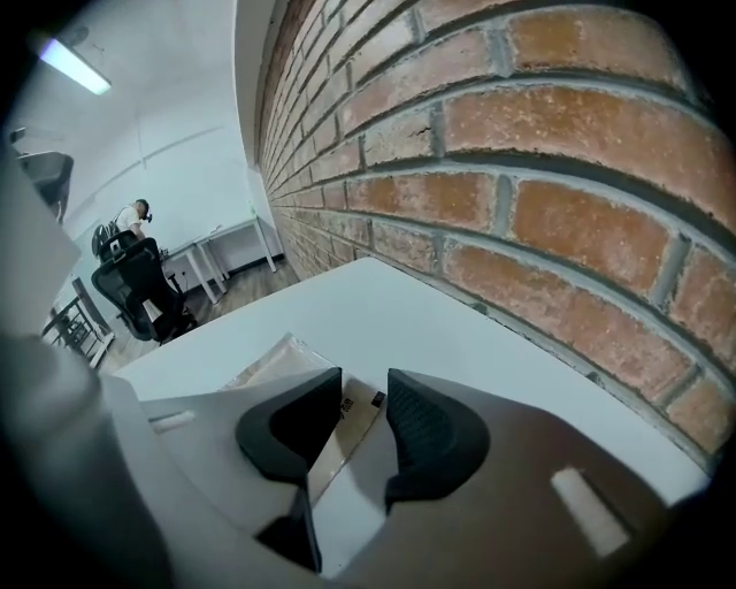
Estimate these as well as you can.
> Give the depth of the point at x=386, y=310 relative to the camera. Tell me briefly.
Somewhere near 16.6 centimetres.
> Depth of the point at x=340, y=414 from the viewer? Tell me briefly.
It's 9.2 centimetres away.
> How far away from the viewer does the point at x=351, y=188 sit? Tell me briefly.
Its depth is about 25.1 centimetres.
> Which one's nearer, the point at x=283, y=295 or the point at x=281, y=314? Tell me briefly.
The point at x=281, y=314 is the nearer one.
